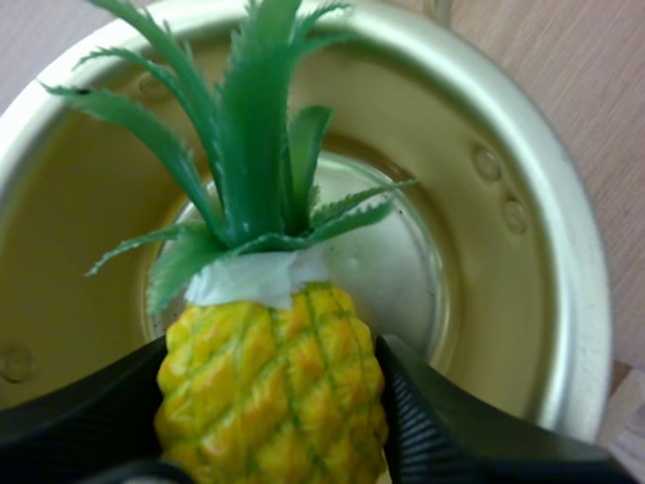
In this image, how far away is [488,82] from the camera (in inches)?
3.43

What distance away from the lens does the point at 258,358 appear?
0.080 meters

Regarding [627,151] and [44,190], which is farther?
[627,151]

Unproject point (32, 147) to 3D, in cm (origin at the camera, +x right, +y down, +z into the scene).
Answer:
(-7.9, -2.6, 10.4)

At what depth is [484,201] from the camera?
0.351 feet

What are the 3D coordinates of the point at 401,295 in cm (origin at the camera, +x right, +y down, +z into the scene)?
(3.0, 2.0, 15.3)

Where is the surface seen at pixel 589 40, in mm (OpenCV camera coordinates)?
(109, -84, 161)

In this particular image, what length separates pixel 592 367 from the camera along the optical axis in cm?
8.0

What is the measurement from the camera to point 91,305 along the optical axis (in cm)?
13.5

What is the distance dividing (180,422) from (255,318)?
0.086 ft

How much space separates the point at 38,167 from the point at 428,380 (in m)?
0.116

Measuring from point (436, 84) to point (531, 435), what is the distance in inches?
2.98

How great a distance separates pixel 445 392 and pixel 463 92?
0.066 meters

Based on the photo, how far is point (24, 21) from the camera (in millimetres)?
193

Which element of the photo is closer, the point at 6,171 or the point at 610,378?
the point at 610,378

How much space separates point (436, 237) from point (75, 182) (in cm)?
12.2

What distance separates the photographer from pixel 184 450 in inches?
3.12

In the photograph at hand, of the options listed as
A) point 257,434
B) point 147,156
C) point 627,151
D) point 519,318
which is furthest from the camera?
point 627,151

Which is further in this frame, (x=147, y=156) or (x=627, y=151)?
(x=627, y=151)

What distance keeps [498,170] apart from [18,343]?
13.8 cm

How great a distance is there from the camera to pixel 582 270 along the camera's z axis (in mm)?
82

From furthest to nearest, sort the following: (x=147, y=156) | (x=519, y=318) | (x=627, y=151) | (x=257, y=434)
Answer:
(x=627, y=151) → (x=147, y=156) → (x=519, y=318) → (x=257, y=434)

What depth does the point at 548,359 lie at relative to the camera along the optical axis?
0.278 ft
